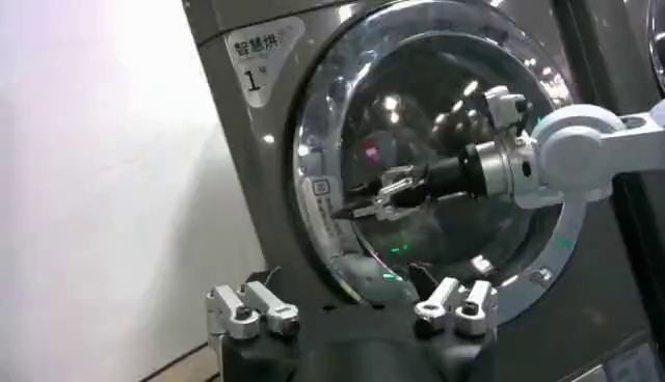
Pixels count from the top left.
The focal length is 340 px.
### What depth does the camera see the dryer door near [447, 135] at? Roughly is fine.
60 centimeters

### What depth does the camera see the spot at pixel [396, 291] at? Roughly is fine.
51 centimeters

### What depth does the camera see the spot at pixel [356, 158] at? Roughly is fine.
57 centimeters

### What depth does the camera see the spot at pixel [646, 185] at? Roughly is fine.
68 centimeters

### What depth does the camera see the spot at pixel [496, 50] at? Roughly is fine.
58 centimeters

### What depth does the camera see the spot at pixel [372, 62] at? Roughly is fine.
55 centimeters

